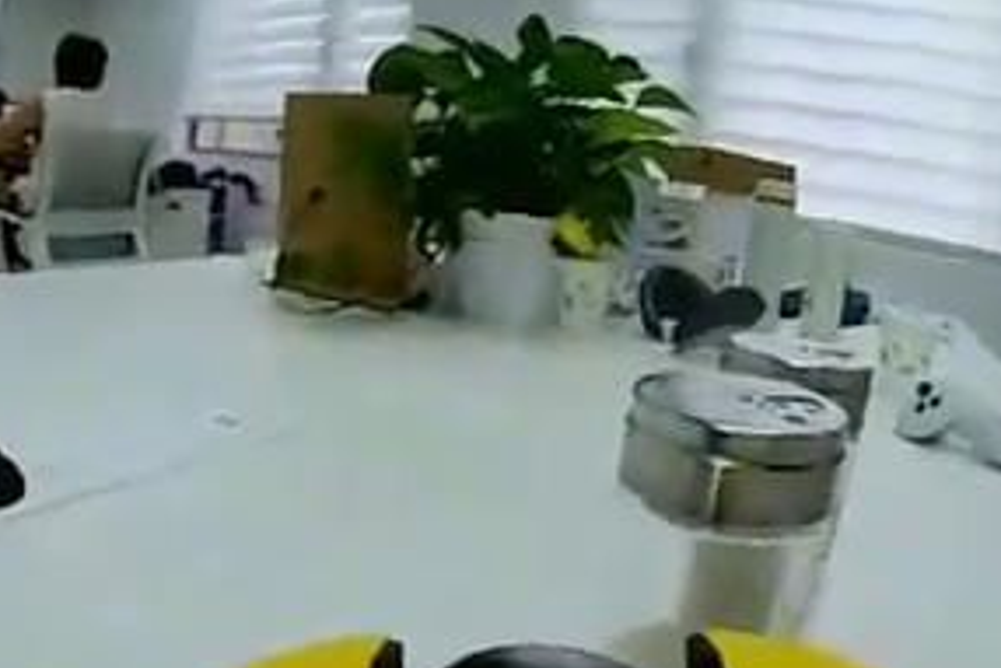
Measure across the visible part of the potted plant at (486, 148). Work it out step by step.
True size ≈ 35.8 cm
Edges: (369, 78), (621, 229)
Size in the image = √((621 - 369)² + (229 - 78)²) = 294 px
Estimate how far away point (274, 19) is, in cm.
332.9
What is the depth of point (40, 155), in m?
1.95
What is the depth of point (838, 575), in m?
0.33
